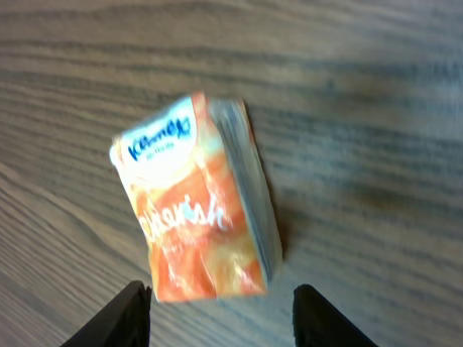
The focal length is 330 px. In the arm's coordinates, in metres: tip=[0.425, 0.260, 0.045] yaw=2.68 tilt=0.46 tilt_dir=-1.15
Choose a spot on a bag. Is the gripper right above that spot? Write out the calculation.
Bag: pixel (185, 157)
Where the gripper would land: (254, 267)
Offset right in the picture ≈ -0.025 m
Offset up in the picture ≈ 0.040 m
Picture right, in the arm's axes = (cos(yaw), sin(yaw)) = (cos(2.68), sin(2.68)) = (-0.895, 0.445)
Picture up, in the arm's axes = (-sin(yaw), cos(yaw)) = (-0.445, -0.895)
Move = offset right × picture right + offset up × picture up = -0.025 × (-0.895, 0.445) + 0.040 × (-0.445, -0.895) = (0.005, -0.047) m
Target = tip + move = (0.425, 0.260) + (0.005, -0.047) = (0.430, 0.213) m
Length of the move = √(0.005² + (-0.047)²) = 0.047 m
Lined up (within 0.02 m)? 0.047 ≥ 0.02, so no
